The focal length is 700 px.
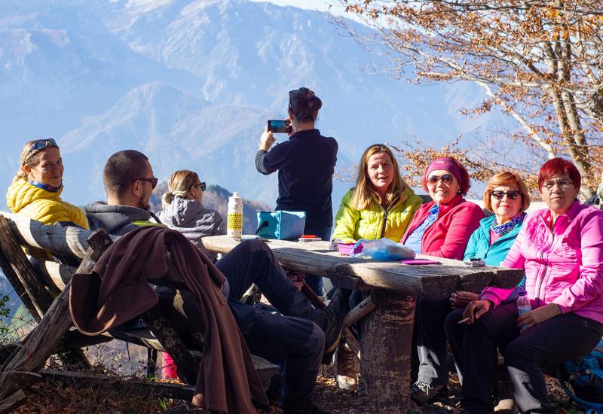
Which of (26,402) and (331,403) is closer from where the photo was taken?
(26,402)

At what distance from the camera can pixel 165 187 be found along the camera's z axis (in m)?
74.6

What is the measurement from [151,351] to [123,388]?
140 centimetres

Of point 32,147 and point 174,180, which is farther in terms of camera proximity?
point 174,180

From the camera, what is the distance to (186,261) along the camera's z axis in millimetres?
2902

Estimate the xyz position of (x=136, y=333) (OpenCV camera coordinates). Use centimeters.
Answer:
(-84, 64, 357)

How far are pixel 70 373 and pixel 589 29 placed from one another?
7.53 metres

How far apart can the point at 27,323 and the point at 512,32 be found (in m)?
7.13

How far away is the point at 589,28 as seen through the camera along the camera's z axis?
8727 millimetres

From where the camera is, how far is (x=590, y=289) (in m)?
3.62

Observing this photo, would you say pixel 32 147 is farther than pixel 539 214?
Yes

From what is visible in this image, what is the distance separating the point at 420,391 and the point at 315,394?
0.82 metres

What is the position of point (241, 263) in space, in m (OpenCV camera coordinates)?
(-0.31, 0.30, 3.64)

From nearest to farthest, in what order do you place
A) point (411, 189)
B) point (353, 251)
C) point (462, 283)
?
point (462, 283), point (353, 251), point (411, 189)

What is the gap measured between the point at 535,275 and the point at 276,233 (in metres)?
1.79

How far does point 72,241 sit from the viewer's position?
3.58 meters

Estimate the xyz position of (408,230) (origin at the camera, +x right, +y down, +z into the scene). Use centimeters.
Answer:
(72, 16, 472)

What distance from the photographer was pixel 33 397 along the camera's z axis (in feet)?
12.3

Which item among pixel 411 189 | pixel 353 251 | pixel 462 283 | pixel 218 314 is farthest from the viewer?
pixel 411 189

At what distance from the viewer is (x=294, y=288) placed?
3699 mm

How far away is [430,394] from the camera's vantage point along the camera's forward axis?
4004mm

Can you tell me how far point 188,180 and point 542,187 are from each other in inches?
108

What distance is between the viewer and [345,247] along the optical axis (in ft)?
14.1
